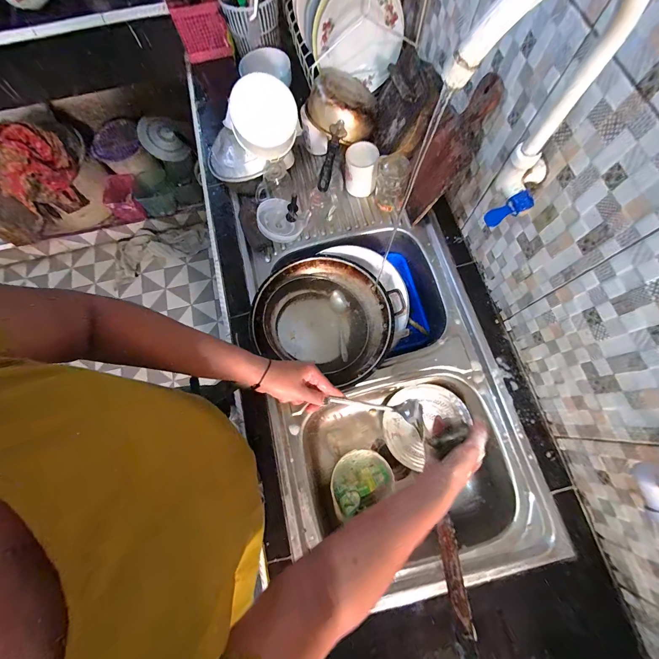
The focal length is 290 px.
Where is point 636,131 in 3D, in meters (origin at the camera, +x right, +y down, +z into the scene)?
(0.350, -0.226, 0.335)

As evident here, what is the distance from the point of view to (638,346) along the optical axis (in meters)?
0.391

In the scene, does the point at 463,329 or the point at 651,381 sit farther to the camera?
the point at 463,329

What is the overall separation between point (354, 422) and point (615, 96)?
719mm

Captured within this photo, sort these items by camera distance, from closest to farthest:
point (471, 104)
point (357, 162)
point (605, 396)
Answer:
1. point (605, 396)
2. point (471, 104)
3. point (357, 162)

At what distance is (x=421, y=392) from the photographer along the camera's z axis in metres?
0.737

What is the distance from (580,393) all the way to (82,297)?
75.0 centimetres

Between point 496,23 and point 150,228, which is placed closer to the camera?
point 496,23

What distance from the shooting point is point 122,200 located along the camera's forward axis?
165.1cm

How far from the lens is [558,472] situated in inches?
22.74

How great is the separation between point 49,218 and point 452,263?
2043 millimetres

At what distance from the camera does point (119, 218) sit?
5.539ft

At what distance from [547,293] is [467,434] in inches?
11.37

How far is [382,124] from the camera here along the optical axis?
74.8 centimetres

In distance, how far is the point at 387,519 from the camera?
42.3cm

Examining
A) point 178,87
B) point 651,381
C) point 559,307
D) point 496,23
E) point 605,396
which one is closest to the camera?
point 496,23

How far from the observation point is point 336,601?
0.340 meters

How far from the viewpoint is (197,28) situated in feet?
2.992

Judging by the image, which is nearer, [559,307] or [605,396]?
[605,396]

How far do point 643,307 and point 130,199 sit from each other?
2134 mm

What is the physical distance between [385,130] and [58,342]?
80.7 cm

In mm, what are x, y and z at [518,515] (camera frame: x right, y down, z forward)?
(365, 361, 570)

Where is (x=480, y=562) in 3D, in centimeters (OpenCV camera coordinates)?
(27.9, 43.0, 54.2)
